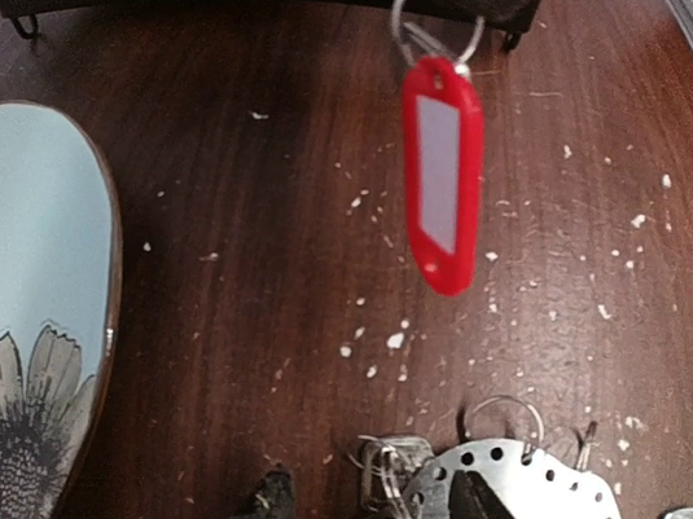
Question: What's the range from the camera to the surface at (29, 104)? Reply in plain English.
Answer: Approximately 14.3 cm.

Question: What's the depth to the surface at (237, 386)? Reply in plain English.
Answer: The depth is 12.5 cm.

Question: How big is the depth gap between the surface at (280, 77) and the surface at (33, 461)? Reply in plain English.
Answer: 7.2 cm.

